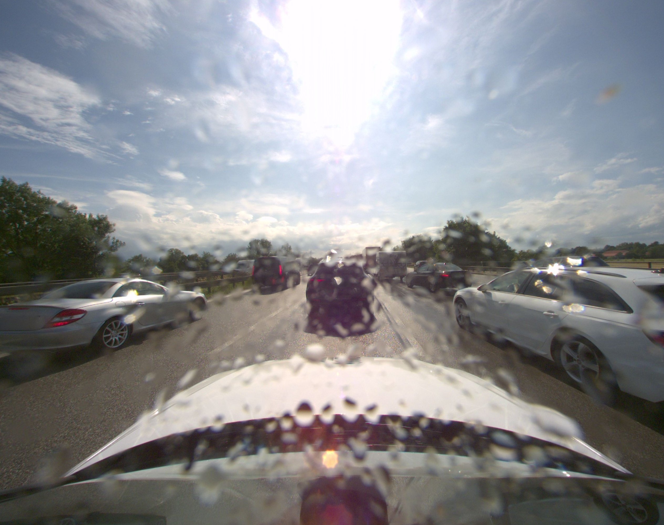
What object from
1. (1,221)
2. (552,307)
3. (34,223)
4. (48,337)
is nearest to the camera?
(552,307)

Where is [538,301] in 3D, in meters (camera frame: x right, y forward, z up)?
(2.96, 3.57, -0.55)

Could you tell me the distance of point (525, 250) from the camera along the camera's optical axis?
36.6 m

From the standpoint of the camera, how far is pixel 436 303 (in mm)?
8949

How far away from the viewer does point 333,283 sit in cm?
655

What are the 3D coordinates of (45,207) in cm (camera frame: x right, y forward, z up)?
(-2629, 2384, 500)

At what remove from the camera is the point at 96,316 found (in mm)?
4336

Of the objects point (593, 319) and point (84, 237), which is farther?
point (84, 237)

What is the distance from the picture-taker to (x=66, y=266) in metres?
31.8

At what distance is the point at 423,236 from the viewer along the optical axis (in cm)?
7140

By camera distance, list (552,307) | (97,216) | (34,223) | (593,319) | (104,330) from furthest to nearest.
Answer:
(97,216), (34,223), (104,330), (552,307), (593,319)

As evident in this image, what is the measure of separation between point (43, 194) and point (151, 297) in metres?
33.2

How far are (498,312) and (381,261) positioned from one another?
51.7 feet

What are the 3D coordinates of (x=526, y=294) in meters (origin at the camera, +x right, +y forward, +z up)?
(2.99, 3.86, -0.49)

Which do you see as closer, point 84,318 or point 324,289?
point 84,318

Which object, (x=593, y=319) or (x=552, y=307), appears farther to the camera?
(x=552, y=307)

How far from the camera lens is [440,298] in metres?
10.1

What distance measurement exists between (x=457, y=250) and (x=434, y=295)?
125ft

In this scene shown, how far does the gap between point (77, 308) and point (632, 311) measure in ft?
24.0

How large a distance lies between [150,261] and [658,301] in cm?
8967

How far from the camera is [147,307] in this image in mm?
5334

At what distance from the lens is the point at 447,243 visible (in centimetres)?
4660

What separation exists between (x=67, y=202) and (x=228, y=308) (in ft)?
101
